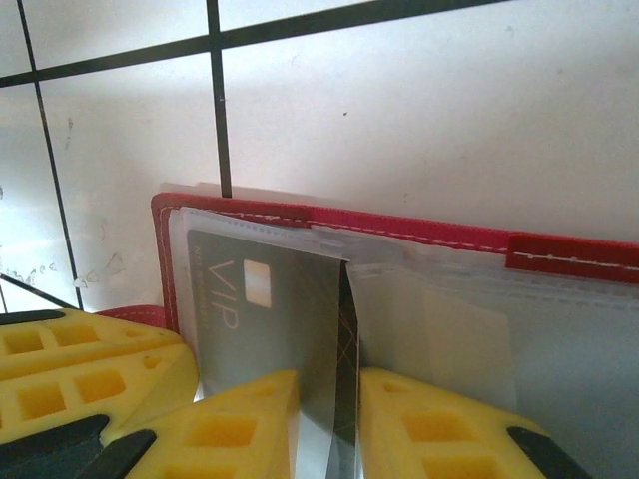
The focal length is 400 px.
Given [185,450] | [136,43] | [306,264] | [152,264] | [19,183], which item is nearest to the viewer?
[185,450]

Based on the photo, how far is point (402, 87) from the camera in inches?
2.91

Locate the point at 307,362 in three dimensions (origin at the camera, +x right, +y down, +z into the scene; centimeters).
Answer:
(-0.3, 2.8, 9.1)

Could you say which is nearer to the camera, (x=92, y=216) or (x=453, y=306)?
(x=453, y=306)

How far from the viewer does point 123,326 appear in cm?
11.7

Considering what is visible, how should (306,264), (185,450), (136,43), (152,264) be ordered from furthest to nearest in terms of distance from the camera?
(152,264), (136,43), (306,264), (185,450)

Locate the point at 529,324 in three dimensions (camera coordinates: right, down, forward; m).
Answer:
(0.036, 0.014, 0.067)

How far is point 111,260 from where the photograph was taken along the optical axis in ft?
0.495

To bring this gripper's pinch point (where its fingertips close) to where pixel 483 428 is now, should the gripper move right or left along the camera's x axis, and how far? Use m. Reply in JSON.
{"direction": "right", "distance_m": 0.024}

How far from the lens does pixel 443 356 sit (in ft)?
0.251

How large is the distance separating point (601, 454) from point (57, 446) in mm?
99

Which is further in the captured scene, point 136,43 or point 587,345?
point 136,43

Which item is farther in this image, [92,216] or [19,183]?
[19,183]

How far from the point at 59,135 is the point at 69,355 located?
0.093 meters

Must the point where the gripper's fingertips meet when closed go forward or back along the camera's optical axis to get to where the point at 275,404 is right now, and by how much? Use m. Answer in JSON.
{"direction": "back", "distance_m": 0.021}

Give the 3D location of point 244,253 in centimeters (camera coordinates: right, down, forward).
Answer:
(-1.8, 0.2, 9.6)

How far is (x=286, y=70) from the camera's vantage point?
0.087 m

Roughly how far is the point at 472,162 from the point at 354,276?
0.101ft

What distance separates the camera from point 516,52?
6.2 centimetres

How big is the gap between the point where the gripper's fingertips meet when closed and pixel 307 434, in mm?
14

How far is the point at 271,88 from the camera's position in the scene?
9.0cm

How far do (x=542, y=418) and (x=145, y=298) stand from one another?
0.128m

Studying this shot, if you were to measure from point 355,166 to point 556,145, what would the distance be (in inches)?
1.44

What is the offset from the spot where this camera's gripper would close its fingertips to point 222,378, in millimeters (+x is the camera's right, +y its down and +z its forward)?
(-30, 4, 20)

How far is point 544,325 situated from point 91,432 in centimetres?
8.9

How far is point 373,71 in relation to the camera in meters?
0.076

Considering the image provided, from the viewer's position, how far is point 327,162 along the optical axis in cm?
8.7
